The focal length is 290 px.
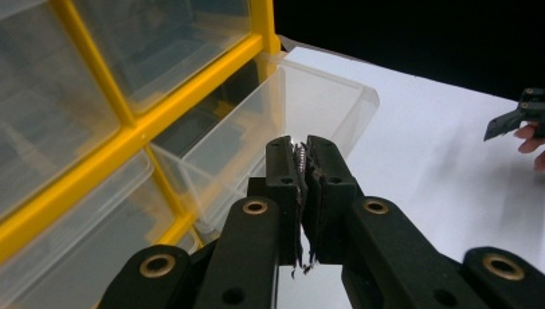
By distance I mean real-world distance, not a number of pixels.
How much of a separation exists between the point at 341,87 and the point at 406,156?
0.244 m

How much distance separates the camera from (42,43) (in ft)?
0.371

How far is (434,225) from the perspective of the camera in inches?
13.38

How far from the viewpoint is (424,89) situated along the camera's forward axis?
502 mm

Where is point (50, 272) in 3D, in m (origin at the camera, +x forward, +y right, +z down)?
(0.151, -0.116, 0.061)

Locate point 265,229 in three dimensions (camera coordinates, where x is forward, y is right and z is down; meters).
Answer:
(0.065, -0.002, 0.016)

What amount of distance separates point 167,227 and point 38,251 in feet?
0.297

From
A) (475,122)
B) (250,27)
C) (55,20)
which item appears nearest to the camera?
(55,20)

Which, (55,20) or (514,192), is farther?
(514,192)

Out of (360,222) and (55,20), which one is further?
(55,20)

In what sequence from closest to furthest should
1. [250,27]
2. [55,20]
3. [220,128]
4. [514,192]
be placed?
[55,20] → [220,128] → [250,27] → [514,192]

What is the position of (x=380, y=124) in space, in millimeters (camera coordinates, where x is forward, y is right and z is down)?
(454, 169, -47)

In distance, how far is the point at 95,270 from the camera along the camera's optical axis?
177mm

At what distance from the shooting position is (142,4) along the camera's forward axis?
0.140m

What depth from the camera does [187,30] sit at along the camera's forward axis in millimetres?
169

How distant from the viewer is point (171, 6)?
15.4 cm

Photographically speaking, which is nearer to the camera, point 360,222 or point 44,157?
point 360,222

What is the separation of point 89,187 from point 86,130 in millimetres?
28

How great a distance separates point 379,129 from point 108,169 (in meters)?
0.390

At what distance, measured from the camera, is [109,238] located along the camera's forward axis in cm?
17.7

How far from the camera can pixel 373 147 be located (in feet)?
1.389

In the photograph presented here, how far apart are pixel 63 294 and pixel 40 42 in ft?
0.447

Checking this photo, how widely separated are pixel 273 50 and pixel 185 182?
12.5 centimetres
